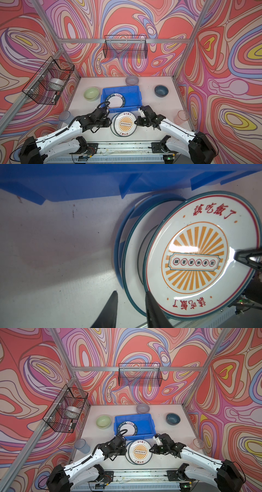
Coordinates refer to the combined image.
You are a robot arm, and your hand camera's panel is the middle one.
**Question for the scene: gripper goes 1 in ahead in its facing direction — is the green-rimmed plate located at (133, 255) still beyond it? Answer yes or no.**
yes

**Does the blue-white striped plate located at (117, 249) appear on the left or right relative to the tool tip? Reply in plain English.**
In the photo, the blue-white striped plate located at (117, 249) is found to the left of the gripper.

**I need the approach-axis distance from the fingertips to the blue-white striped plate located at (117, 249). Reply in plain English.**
Moving straight along its axis, the tool tip reaches the level of the blue-white striped plate located at (117, 249) after 6.4 cm.

